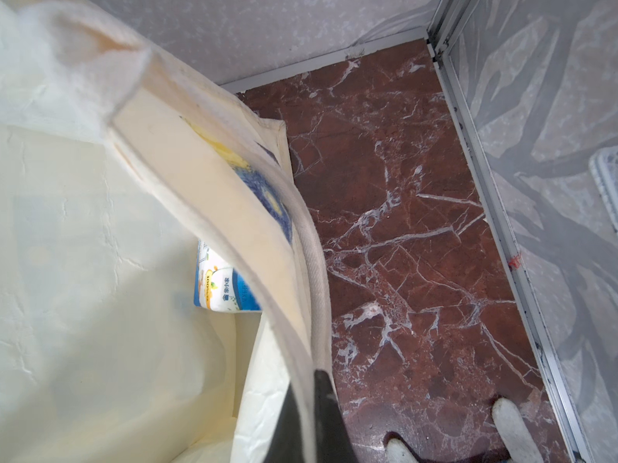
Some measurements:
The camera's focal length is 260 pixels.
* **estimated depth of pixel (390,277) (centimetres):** 34.2
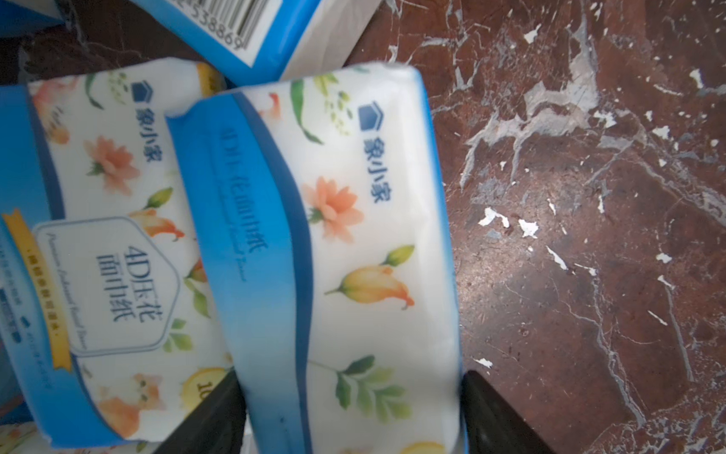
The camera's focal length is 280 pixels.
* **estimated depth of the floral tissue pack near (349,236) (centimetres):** 7.3
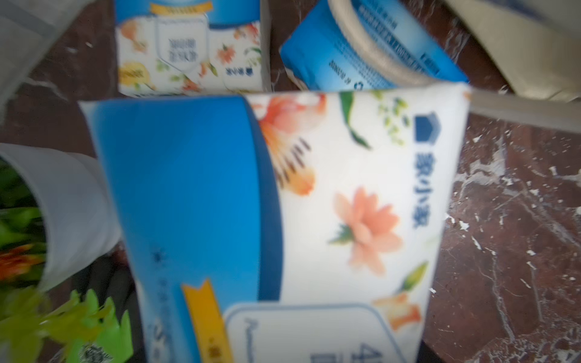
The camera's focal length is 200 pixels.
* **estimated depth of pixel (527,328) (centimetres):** 25.0
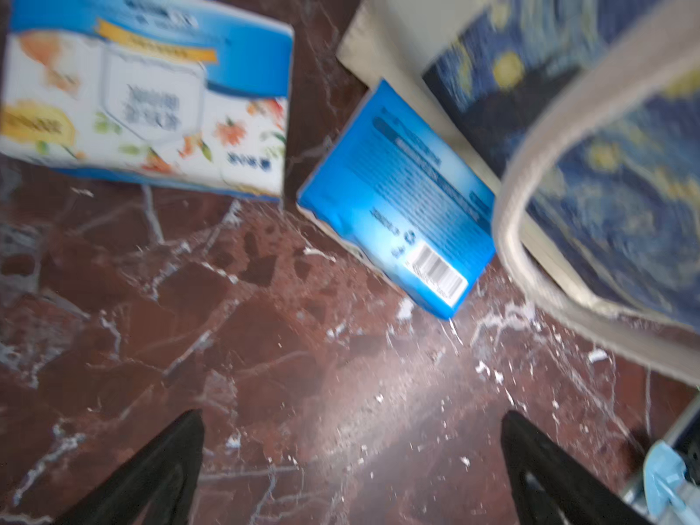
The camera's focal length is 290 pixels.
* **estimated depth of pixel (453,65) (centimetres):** 15.6
